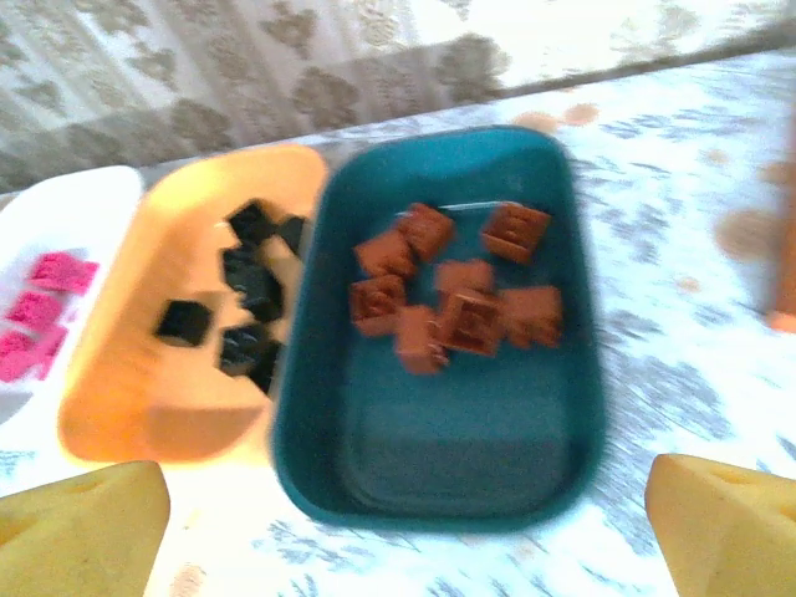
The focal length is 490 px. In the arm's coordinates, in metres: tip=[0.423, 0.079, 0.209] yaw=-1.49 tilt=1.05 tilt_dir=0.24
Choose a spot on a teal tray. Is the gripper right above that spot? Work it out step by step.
Teal tray: at (460, 462)
Spot straight below the gripper: (510, 568)
Gap right in the image: about -0.021 m
Gap up in the image: about 0.055 m
Image right, in the arm's axes = (cos(yaw), sin(yaw)) = (cos(-1.49), sin(-1.49)) = (0.081, -0.997)
Image up, in the arm's axes = (-sin(yaw), cos(yaw)) = (0.997, 0.081)
Move = gap right * image right + gap up * image up = -0.021 * (0.081, -0.997) + 0.055 * (0.997, 0.081) = (0.053, 0.025) m
Target = tip + move = (0.423, 0.079) + (0.053, 0.025) = (0.476, 0.104) m
Length of the move = sqrt(0.053^2 + 0.025^2) = 0.059 m
Lined up (within 0.02 m)? 0.059 >= 0.02, so no
